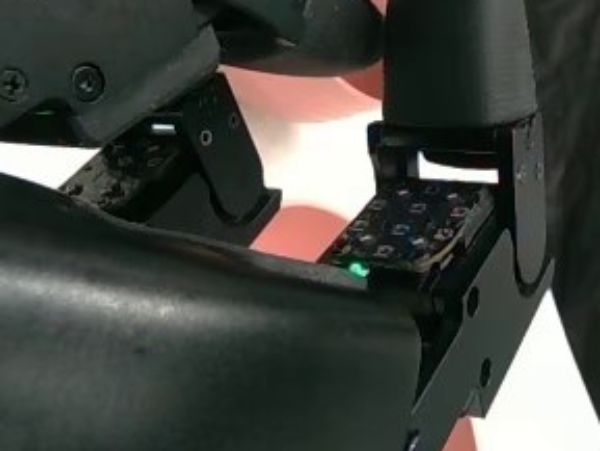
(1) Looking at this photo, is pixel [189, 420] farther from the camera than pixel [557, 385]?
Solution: no
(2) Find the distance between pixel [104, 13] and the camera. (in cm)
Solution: 8.5 cm
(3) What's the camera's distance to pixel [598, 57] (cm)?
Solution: 98.8 cm
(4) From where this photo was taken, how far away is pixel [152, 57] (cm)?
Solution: 9.1 cm
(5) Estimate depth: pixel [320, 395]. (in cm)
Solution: 7.9 cm
